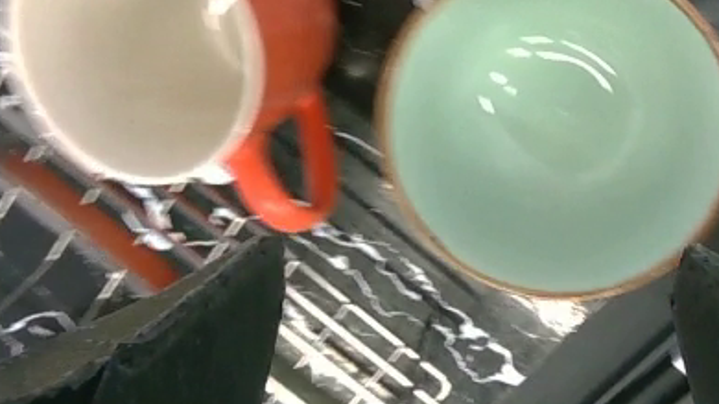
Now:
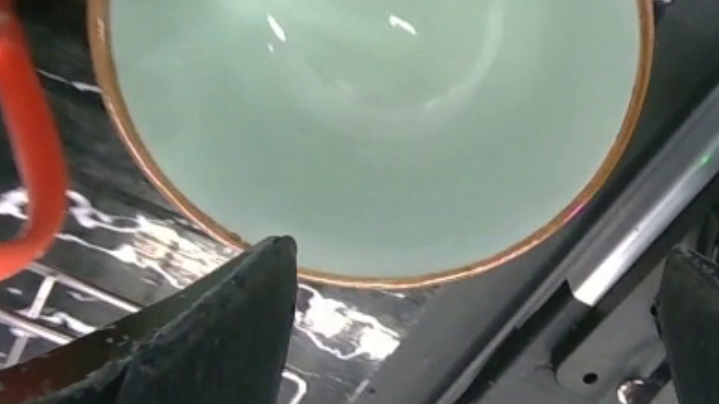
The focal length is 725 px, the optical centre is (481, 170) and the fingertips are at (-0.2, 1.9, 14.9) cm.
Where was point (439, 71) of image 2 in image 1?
[591, 152]
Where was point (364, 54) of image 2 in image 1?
[541, 133]
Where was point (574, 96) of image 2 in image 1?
[686, 182]
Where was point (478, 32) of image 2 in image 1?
[622, 128]
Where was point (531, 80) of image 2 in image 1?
[657, 169]
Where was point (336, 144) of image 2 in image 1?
[511, 196]
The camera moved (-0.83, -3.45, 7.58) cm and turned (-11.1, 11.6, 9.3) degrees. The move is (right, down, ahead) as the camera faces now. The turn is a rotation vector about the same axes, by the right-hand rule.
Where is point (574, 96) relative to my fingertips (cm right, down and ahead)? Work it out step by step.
Match in image 1: (686, 182)
Lens distortion: small
Corrected for the turn = (686, 182) rotated by (11.1, -11.6, -9.3) degrees = (525, 21)
Parallax in y = 21 - 96 = -75 px
Pixels from centre = 21 - 170 = -149 px
Depth = (focal length * move down - pixels from centre * move ahead) / parallax = (725 * (-3.45) - (-149) * 7.58) / (-75) = (-2501.25 - (-1129.42)) / (-75) = -1371.83 / (-75) = 18.3 cm
Right of the camera = (x - centre x) * depth / focal length = (574 - 481) * 18.3 / 725 = 2.3 cm
Down from the camera = (y - centre y) * depth / focal length = (96 - 170) * 18.3 / 725 = -1.9 cm
Offset = (right, down, depth) - fingertips = (2.3, -1.9, 18.3) - (-0.2, 1.9, 14.9) = (2.5, -3.8, 3.4) cm
If I closed now, would that point be between the fingertips? no
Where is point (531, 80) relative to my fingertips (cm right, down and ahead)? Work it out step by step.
Match in image 1: (657, 169)
Lens distortion: small
Corrected for the turn = (657, 169) rotated by (11.1, -11.6, -9.3) degrees = (495, 12)
Parallax in y = 12 - 80 = -68 px
Pixels from centre = 12 - 170 = -158 px
Depth = (focal length * move down - pixels from centre * move ahead) / parallax = (725 * (-3.45) - (-158) * 7.58) / (-68) = (-2501.25 - (-1197.64)) / (-68) = -1303.61 / (-68) = 19.2 cm
Right of the camera = (x - centre x) * depth / focal length = (531 - 481) * 19.2 / 725 = 1.3 cm
Down from the camera = (y - centre y) * depth / focal length = (80 - 170) * 19.2 / 725 = -2.4 cm
Offset = (right, down, depth) - fingertips = (1.3, -2.4, 19.2) - (-0.2, 1.9, 14.9) = (1.5, -4.3, 4.3) cm
If I closed now, would that point be between the fingertips? no
